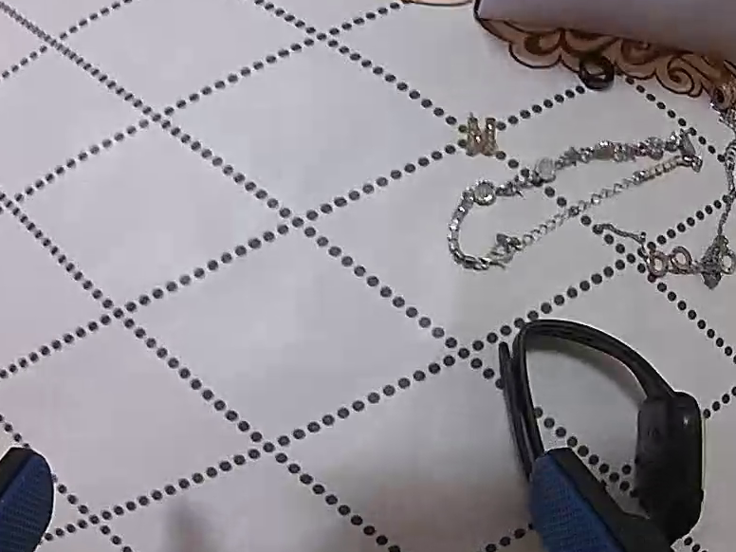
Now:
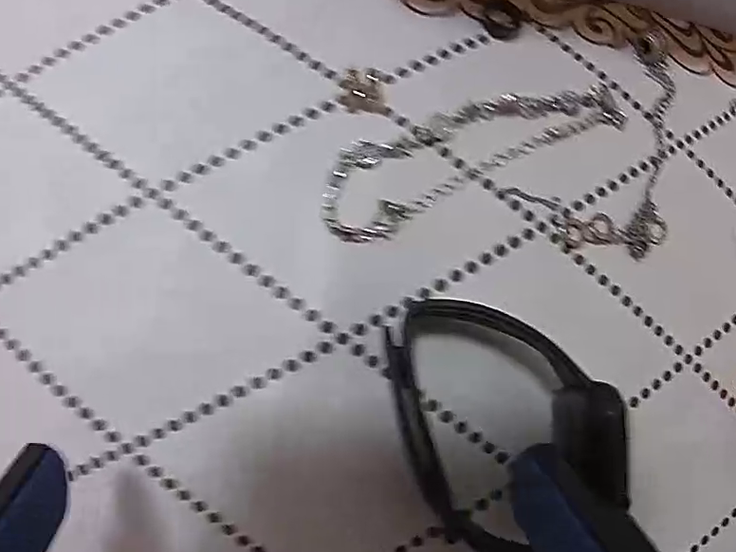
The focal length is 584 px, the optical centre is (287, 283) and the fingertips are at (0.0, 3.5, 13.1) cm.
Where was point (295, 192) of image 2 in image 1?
[423, 224]
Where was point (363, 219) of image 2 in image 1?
[482, 249]
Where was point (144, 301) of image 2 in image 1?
[289, 316]
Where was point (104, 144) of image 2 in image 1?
[250, 176]
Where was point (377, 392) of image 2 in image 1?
[492, 400]
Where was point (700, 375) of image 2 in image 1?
out of view
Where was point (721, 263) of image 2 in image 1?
out of view
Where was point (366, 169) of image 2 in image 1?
[483, 205]
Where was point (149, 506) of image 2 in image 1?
[284, 500]
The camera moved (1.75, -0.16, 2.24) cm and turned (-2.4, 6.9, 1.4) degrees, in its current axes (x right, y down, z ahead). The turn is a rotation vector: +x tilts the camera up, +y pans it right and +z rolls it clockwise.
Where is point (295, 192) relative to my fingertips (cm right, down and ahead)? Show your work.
Match in image 1: (423, 224)
Lens distortion: small
Corrected for the turn = (423, 224) rotated by (2.4, -6.9, -1.4) degrees = (349, 198)
Disparity in x = 349 - 295 = 54 px
Pixels from centre = 349 - 287 = 62 px
Depth = (focal length * move right - pixels from centre * move ahead) / disparity = (584 * 1.75 - 62 * 2.24) / 54 = (1022 - 138.88) / 54 = 883.12 / 54 = 16.4 cm
Right of the camera = (x - centre x) * depth / focal length = (295 - 287) * 16.4 / 584 = 0.2 cm
Down from the camera = (y - centre y) * depth / focal length = (192 - 283) * 16.4 / 584 = -2.6 cm
From the fingertips = (right, down, depth) - fingertips = (0.2, -2.6, 16.4) - (0.0, 3.5, 13.1) = (0.2, -6.1, 3.3) cm
Between the fingers? no
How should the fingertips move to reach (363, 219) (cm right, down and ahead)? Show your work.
Match in image 1: (482, 249)
Lens distortion: too large to triangulate
Estimated depth ≈ 15.3 cm
Right of the camera = (x - centre x) * depth / focal length = (363 - 287) * 15.3 / 584 = 2.0 cm
Down from the camera = (y - centre y) * depth / focal length = (219 - 283) * 15.3 / 584 = -1.7 cm
From the fingertips = (right, down, depth) - fingertips = (2.0, -1.7, 15.3) - (0.0, 3.5, 13.1) = (2.0, -5.2, 2.2) cm
Between the fingers? no
